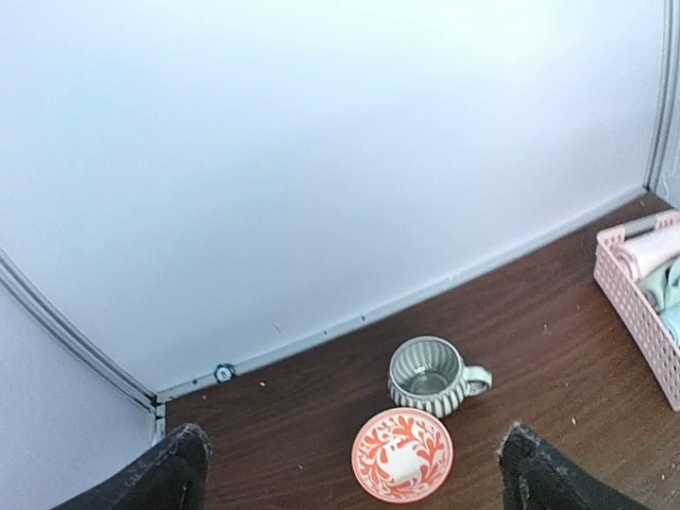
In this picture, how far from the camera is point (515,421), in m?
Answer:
About 0.396 meters
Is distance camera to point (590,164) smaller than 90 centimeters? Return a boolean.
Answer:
True
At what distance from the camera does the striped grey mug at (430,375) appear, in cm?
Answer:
About 43.7 centimeters
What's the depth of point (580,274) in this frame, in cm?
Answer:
About 52.2 centimeters
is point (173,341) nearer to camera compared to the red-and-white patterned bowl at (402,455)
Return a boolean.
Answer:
False
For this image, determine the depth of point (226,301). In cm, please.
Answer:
About 51.5 centimeters
